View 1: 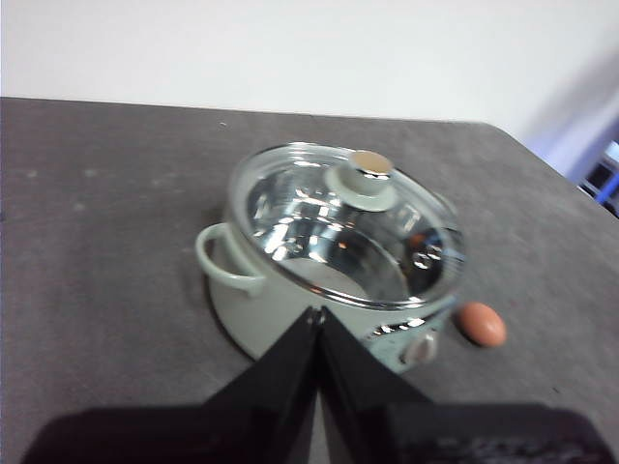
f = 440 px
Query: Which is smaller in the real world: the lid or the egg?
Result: The egg.
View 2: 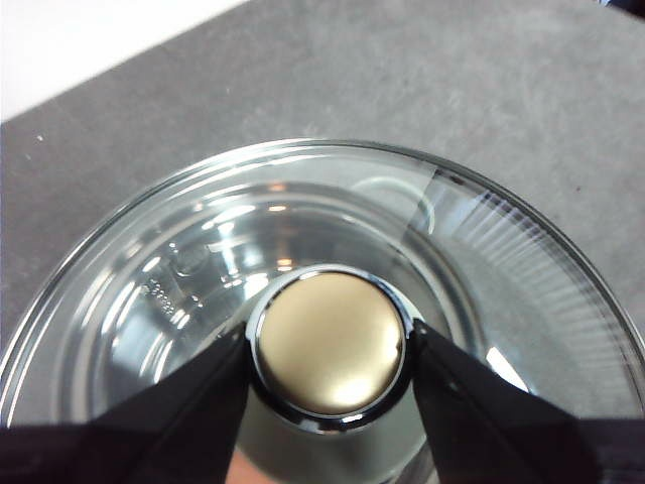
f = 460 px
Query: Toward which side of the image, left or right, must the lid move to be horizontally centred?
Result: Right.
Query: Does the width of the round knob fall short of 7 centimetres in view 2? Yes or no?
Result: Yes.
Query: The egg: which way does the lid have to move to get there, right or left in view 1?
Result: Right.
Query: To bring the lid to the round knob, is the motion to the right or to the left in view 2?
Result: Right.
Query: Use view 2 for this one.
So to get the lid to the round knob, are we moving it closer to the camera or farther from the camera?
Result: Closer.
